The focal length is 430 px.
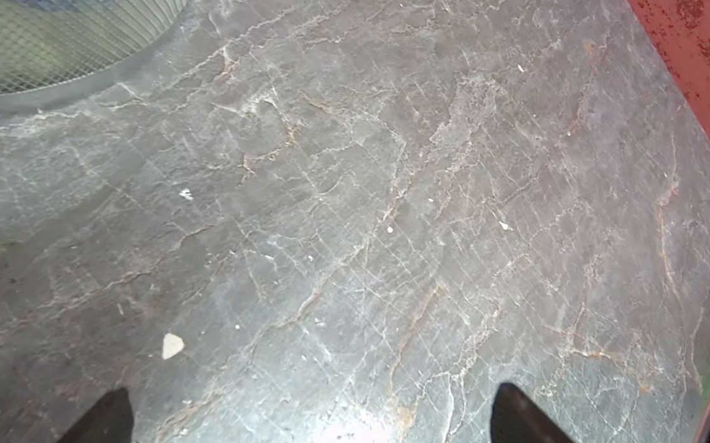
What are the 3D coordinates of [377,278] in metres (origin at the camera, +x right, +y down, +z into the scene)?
(0.011, 0.027, 0.237)

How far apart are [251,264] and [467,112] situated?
192 millimetres

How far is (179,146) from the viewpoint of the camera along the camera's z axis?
19.1 cm

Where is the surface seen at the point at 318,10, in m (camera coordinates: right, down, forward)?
(-0.023, -0.124, 0.257)

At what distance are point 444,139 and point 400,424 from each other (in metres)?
0.16

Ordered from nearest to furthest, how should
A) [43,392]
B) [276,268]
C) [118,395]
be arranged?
1. [118,395]
2. [43,392]
3. [276,268]

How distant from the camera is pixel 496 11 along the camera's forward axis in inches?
14.29

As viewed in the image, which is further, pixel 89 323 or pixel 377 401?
pixel 377 401

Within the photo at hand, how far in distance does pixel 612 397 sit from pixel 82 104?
0.35 m

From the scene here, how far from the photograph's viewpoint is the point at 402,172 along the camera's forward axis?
26.3 centimetres

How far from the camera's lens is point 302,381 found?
20.2cm

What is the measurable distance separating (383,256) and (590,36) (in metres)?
0.35

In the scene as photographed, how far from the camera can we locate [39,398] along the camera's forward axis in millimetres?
147

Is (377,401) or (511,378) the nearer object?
(377,401)

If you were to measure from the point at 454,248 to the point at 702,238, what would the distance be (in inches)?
12.69

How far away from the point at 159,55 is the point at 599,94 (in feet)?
1.30

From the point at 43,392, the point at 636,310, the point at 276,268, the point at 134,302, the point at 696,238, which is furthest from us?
the point at 696,238

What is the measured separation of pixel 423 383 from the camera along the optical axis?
0.24m

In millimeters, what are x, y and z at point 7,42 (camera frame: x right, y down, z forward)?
(-109, -52, 120)

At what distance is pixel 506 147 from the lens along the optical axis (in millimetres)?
324

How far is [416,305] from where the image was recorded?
9.70 inches

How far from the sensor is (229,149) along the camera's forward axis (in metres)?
0.20

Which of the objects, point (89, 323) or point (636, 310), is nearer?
point (89, 323)
